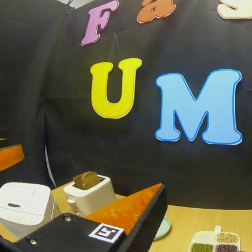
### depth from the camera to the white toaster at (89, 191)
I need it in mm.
The distance from the camera to the white toaster at (89, 191) is 671 mm.

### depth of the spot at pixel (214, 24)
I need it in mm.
The distance from the camera to the spot at pixel (214, 24) is 557 mm.

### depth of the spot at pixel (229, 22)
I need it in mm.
The distance from the camera to the spot at pixel (229, 22) is 522 mm.

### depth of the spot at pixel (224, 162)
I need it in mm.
The distance from the camera to the spot at pixel (224, 162) is 584 mm.

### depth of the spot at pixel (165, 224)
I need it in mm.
The distance from the camera to the spot at pixel (165, 224) is 604 mm.

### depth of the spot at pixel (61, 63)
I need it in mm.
The distance from the camera to the spot at pixel (61, 63) is 1100 mm.

